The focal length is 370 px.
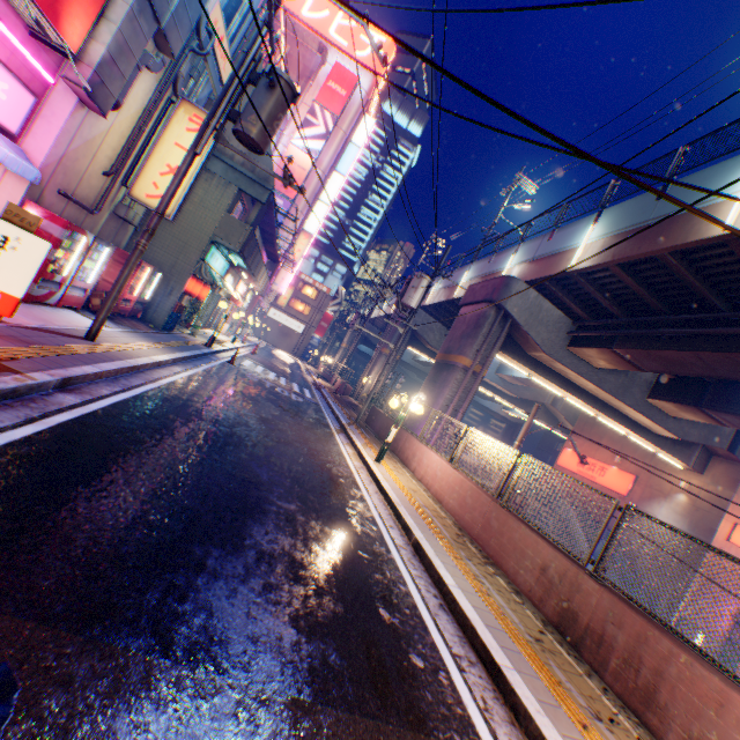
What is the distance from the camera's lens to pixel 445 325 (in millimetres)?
31719

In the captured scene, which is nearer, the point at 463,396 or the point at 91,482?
the point at 91,482

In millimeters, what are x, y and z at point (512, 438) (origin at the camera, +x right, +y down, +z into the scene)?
(22855, 11011, 59219)

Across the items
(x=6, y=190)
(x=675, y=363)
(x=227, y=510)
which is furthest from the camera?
(x=675, y=363)

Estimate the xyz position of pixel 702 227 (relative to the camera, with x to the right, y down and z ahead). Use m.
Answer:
(8.71, -3.74, 9.70)

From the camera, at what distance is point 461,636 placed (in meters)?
4.61

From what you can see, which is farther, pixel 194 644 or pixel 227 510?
pixel 227 510

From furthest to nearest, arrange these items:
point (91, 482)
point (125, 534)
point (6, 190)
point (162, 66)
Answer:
point (162, 66) → point (6, 190) → point (91, 482) → point (125, 534)

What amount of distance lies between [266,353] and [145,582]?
111 ft

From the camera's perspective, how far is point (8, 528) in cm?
283

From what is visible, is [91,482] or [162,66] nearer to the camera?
[91,482]

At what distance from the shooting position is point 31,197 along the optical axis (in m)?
8.17

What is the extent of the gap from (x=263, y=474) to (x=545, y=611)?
5.15m

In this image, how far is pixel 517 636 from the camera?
492 cm

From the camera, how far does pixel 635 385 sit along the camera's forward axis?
1845 centimetres

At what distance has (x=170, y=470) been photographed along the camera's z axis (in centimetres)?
493

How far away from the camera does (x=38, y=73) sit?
752 centimetres

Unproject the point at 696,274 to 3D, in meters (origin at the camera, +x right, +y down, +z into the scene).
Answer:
(9.77, -2.85, 11.06)

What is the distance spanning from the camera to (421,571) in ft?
19.2

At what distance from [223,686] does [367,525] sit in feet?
13.9

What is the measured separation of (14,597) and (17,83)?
954 cm

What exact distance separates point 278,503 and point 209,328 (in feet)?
75.9

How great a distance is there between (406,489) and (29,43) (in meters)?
12.3
